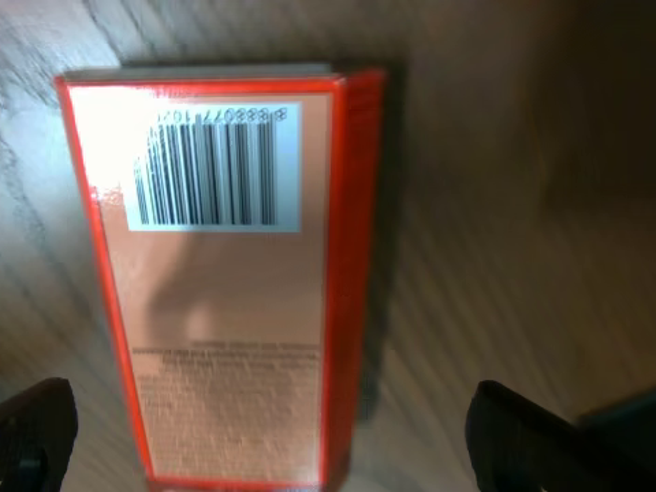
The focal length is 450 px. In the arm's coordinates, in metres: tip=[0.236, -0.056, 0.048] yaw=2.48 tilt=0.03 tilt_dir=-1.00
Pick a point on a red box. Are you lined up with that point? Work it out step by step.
Red box: pixel (226, 155)
Going straight down, the gripper lands at: (266, 341)
Gap right in the image ≈ -0.008 m
Gap up in the image ≈ 0.048 m
Image right, in the arm's axes = (cos(yaw), sin(yaw)) = (cos(2.48), sin(2.48)) = (-0.789, 0.614)
Image up, in the arm's axes = (-sin(yaw), cos(yaw)) = (-0.614, -0.789)
Move = gap right * image right + gap up * image up = -0.008 * (-0.789, 0.614) + 0.048 * (-0.614, -0.789) = (-0.023, -0.043) m
Goal = tip + move = (0.236, -0.056) + (-0.023, -0.043) = (0.213, -0.099) m
Length of the move = sqrt((-0.023)^2 + (-0.043)^2) = 0.049 m
Lined up (within 0.02 m)? 0.049 >= 0.02, so no
